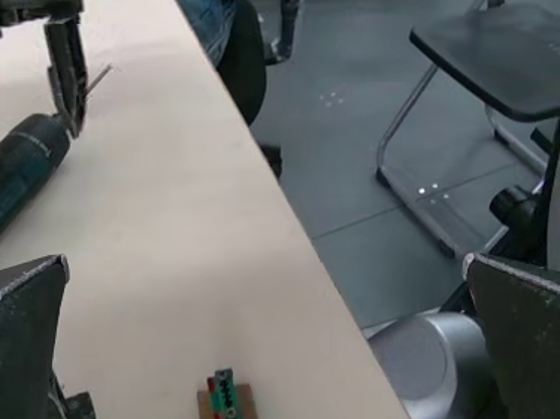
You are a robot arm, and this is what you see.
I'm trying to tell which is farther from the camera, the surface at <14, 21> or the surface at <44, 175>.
The surface at <44, 175>.
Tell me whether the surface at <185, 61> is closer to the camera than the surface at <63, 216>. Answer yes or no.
No.
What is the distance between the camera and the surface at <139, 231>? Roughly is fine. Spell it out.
Fourteen inches.
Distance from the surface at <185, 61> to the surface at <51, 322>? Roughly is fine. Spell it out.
Eighteen inches.
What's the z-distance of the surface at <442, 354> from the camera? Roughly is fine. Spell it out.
Seventeen inches.
